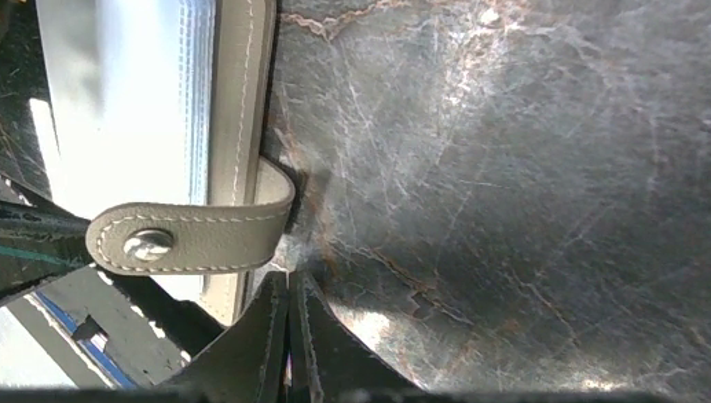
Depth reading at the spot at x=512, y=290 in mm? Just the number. 113
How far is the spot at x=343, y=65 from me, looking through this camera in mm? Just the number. 115
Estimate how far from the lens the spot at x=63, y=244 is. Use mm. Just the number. 136
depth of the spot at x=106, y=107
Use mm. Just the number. 146
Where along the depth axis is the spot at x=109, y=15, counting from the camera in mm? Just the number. 128
